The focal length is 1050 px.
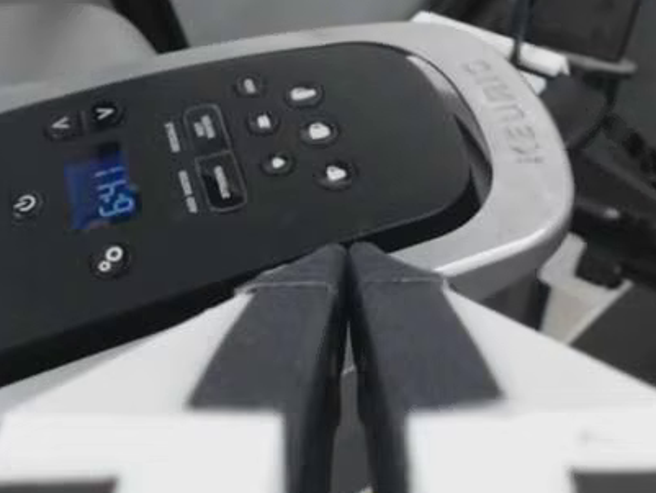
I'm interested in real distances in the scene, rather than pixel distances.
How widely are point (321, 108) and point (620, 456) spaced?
0.742 ft

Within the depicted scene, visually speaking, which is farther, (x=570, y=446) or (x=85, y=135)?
(x=85, y=135)

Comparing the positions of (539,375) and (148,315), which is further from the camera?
(148,315)

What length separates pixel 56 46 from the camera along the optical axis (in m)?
0.337

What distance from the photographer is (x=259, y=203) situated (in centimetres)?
26.1

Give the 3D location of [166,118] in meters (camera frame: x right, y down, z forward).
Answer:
(-0.044, -0.035, 0.283)

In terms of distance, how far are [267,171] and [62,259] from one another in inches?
2.16

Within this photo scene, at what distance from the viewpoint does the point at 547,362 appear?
0.257ft

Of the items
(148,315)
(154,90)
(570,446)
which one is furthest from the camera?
(154,90)

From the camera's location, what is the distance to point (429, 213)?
259 millimetres

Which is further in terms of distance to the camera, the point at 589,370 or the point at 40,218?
the point at 40,218

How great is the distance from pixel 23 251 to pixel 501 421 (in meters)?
0.211

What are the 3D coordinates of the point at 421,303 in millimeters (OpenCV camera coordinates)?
(9, 5, 96)

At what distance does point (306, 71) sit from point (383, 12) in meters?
0.399

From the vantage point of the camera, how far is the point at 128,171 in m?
0.272

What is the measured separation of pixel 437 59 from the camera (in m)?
0.300

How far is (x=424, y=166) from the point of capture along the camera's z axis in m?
0.269

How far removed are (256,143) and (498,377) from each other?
0.674ft

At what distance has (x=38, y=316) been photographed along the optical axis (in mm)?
247

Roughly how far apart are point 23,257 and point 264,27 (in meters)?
0.356

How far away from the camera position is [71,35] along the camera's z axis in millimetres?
343

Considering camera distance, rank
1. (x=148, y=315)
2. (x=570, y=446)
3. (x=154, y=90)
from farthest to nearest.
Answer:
(x=154, y=90), (x=148, y=315), (x=570, y=446)

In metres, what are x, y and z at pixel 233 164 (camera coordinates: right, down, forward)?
(-0.024, -0.021, 0.269)
